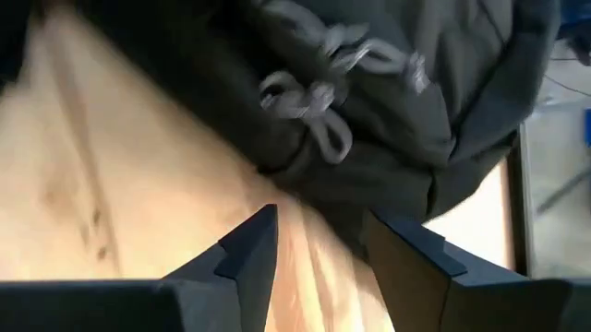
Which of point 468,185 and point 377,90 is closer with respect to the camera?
point 377,90

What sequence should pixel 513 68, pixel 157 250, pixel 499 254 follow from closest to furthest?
pixel 157 250
pixel 513 68
pixel 499 254

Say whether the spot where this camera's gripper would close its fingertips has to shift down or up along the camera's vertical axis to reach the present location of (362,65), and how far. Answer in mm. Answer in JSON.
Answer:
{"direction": "up", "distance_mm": 70}

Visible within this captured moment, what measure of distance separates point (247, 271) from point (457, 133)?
0.747ft

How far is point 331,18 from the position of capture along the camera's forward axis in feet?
0.48

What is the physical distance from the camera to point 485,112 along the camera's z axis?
24.2 centimetres

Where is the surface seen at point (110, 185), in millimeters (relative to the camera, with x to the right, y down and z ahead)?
(-108, 11, 173)

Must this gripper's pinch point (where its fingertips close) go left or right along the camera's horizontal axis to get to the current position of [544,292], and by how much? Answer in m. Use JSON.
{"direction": "right", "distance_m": 0.021}

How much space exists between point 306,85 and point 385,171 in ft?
0.27

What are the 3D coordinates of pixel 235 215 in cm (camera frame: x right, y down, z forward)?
(-4.4, 3.5, 21.6)

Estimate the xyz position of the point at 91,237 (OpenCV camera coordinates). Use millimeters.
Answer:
(-117, 40, 169)

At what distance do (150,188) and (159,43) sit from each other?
8.6 centimetres

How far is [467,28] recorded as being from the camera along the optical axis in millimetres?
232

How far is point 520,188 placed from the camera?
44.0 centimetres

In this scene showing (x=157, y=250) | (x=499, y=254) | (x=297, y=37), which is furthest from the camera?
(x=499, y=254)

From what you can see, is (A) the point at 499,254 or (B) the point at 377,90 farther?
(A) the point at 499,254

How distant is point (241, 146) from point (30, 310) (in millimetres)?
172

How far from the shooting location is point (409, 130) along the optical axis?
177 mm

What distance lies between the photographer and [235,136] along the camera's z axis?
19.8 cm

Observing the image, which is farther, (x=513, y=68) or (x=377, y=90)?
(x=513, y=68)

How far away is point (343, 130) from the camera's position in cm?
17.9

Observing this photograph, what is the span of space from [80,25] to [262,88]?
10.5 cm

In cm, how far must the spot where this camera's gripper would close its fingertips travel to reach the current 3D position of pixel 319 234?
15.4

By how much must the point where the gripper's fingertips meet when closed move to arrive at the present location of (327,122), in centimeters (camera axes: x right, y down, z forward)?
(0.8, -4.5, 6.5)

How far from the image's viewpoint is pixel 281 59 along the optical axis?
0.528 ft

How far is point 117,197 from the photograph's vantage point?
6.91 inches
